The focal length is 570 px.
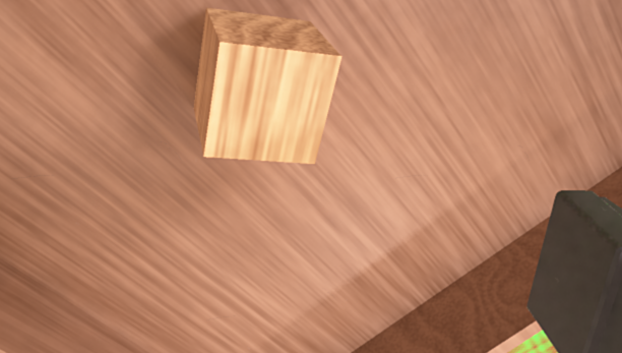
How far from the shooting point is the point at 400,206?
0.204 meters

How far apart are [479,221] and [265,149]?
106 millimetres

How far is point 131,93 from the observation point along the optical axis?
6.22 inches

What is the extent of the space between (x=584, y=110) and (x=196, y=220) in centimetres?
13.7

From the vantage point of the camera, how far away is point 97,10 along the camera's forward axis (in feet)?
0.474

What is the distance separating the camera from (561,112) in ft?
0.660

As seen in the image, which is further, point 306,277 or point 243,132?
point 306,277

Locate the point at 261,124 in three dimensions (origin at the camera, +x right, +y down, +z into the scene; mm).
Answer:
(-12, -13, 141)

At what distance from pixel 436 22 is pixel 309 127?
0.056 meters

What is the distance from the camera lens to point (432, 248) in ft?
0.719

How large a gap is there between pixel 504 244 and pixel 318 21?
0.120 metres

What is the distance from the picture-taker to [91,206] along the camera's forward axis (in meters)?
0.173

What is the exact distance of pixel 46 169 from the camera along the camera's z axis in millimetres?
163

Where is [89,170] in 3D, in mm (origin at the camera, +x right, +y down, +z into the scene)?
(-66, -2, 166)

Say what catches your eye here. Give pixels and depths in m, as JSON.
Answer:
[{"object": "tray", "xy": [254, 250], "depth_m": 0.198}, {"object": "block", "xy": [263, 86], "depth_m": 0.136}]

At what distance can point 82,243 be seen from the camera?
179 mm
